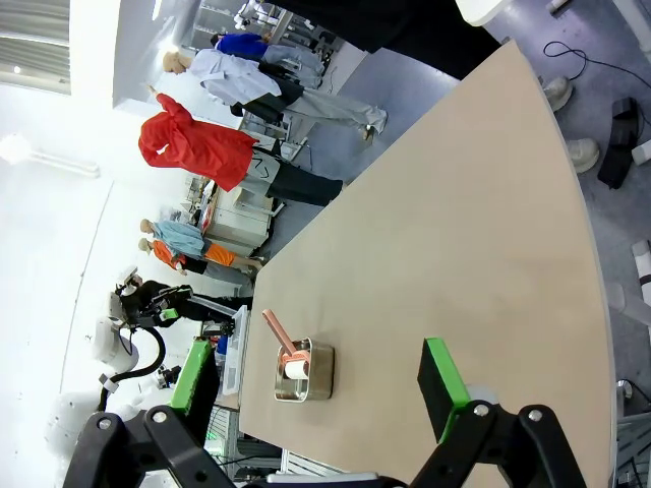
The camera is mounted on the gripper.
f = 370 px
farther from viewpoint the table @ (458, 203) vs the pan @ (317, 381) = The pan
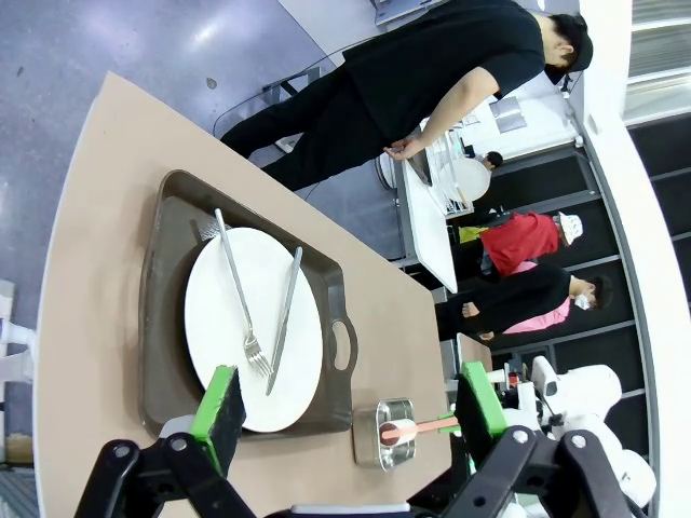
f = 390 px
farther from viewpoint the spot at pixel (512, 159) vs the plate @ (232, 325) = The spot at pixel (512, 159)
